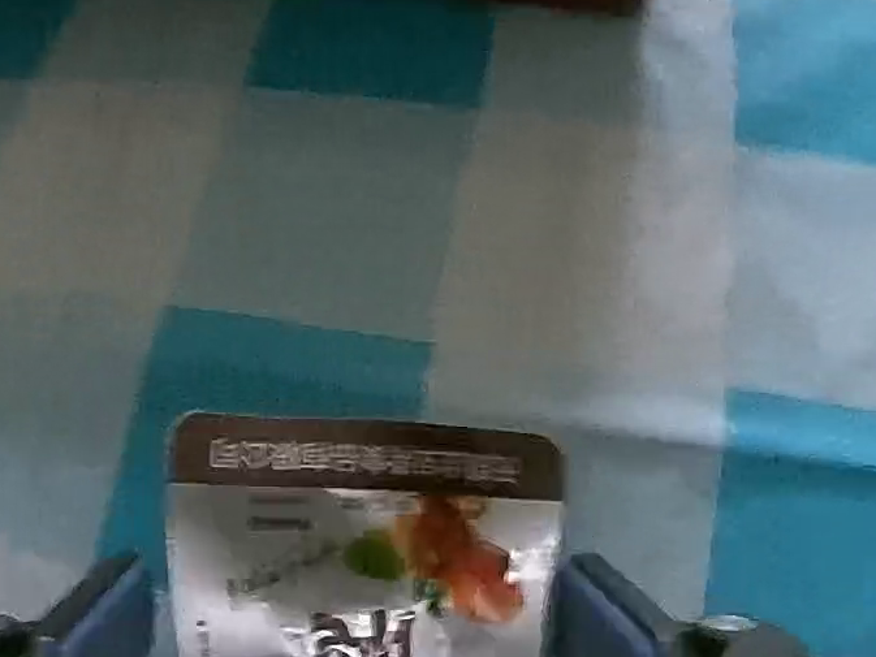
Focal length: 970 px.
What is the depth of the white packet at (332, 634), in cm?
13.5
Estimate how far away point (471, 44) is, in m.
0.212
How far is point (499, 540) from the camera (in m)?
0.133
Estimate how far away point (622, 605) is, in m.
0.111
